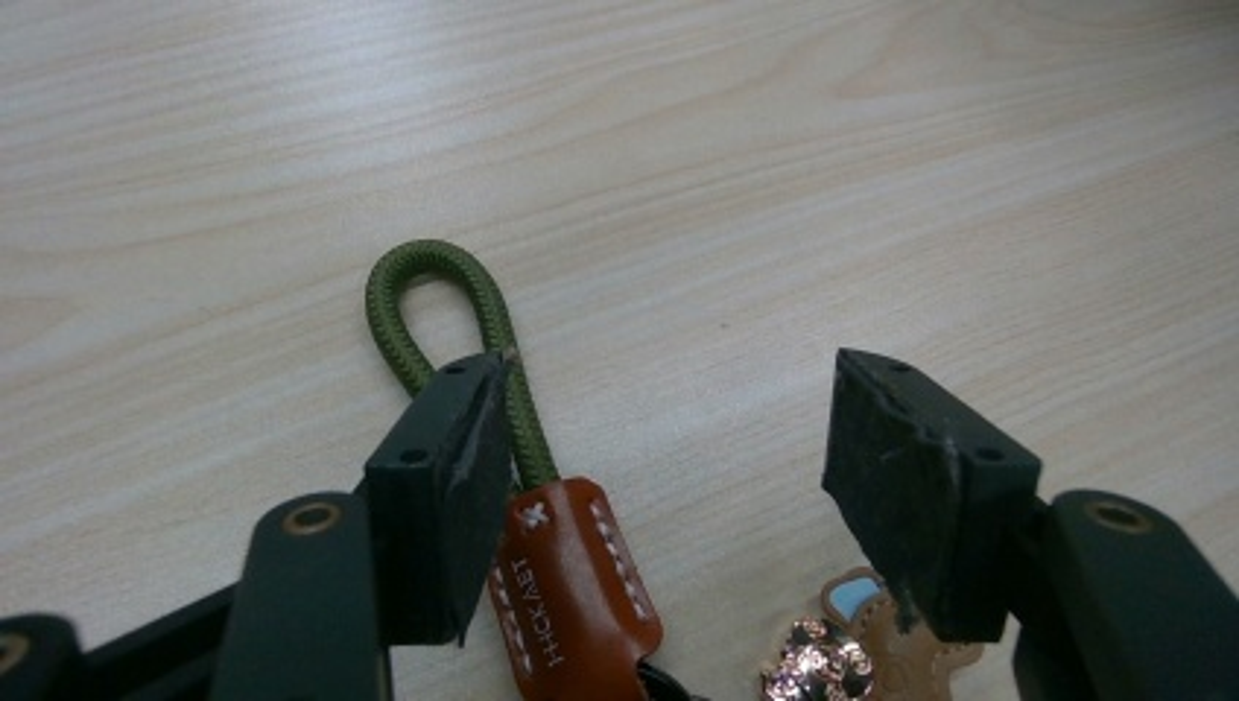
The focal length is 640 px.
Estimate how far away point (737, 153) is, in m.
0.17
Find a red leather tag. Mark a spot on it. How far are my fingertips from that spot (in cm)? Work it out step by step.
Where the fingertips would meet: pixel (673, 392), depth ~ 11.4 cm
Red leather tag: pixel (574, 606), depth ~ 10.4 cm
Ahead = object depth - fingertip depth = 10.4 - 11.4 = -1.0 cm
Right of the fingertips ~ -1.7 cm
Down from the fingertips ~ 3.5 cm
Distance = sqrt(ahead**2 + right**2 + down**2) = sqrt((-1.0)**2 + (-1.7)**2 + 3.5**2) = 4.0 cm
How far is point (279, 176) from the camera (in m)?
0.16
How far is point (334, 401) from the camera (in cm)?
13.2
